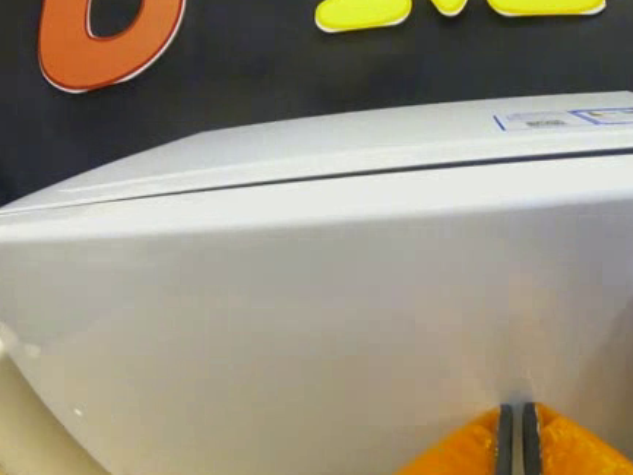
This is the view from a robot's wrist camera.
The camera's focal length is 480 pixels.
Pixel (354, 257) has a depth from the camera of 119mm.
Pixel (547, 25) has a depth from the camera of 434mm.
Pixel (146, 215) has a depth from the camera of 139mm.
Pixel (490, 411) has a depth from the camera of 129mm.
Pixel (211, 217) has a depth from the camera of 129mm.
